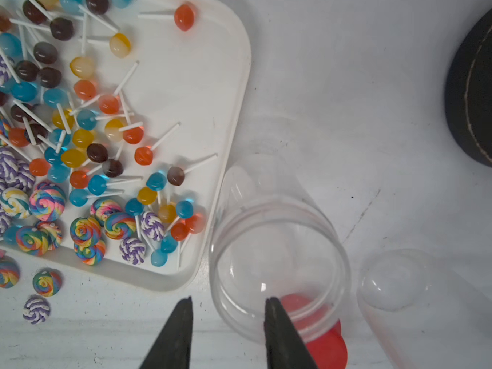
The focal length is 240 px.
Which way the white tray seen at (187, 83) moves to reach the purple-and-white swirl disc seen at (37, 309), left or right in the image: left.
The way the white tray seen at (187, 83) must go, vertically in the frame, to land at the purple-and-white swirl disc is down.
